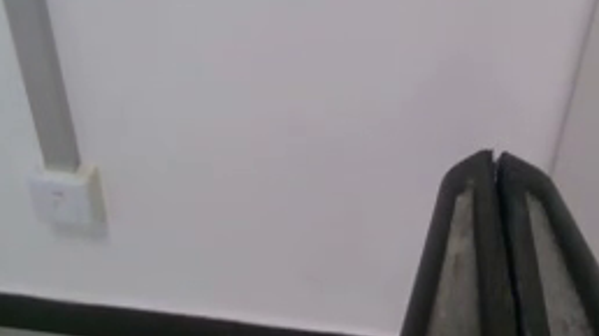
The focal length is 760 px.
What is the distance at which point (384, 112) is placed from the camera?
67.4cm

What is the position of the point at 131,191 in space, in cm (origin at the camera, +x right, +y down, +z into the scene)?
(-16.0, 2.3, 77.9)

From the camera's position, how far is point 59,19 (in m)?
0.685

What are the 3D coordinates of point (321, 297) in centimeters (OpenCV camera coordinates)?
(2.4, 13.9, 81.8)

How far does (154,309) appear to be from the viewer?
0.870 metres

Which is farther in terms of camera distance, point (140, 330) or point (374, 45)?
point (140, 330)

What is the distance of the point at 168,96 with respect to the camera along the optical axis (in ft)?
2.319

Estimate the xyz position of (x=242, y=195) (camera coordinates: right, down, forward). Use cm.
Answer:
(-5.3, 2.7, 75.6)

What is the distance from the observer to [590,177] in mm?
526

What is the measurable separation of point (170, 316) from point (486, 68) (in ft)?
1.473

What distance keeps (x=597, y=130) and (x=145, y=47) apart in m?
0.384

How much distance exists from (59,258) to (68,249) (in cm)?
2.1

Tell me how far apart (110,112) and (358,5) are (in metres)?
0.252

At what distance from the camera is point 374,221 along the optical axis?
747mm

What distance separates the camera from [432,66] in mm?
640

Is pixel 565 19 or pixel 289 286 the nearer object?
pixel 565 19

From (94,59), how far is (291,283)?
0.967 ft

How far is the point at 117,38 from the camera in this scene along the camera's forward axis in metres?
0.684

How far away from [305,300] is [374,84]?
27.6 cm

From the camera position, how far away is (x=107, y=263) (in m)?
0.840
